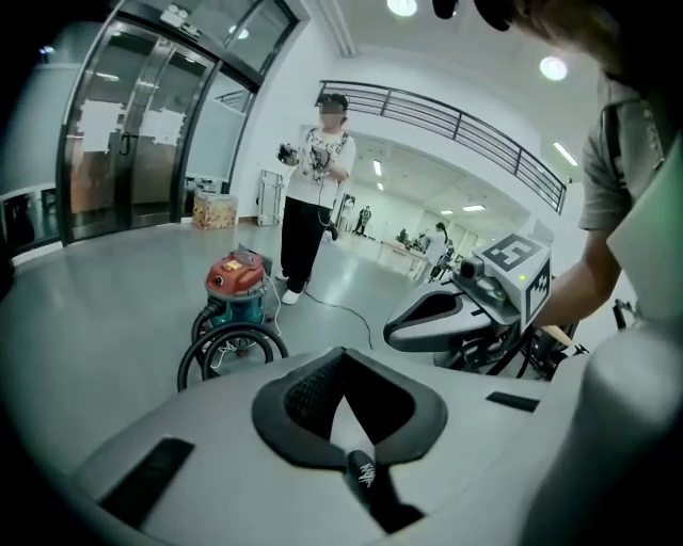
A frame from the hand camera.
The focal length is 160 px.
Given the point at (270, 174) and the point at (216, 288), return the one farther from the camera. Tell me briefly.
The point at (270, 174) lies farther out.

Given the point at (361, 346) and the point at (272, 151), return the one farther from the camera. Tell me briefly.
The point at (272, 151) lies farther out.

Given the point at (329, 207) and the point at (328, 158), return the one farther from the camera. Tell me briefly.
The point at (329, 207) lies farther out.

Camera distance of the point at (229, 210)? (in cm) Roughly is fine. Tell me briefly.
Approximately 226 cm.

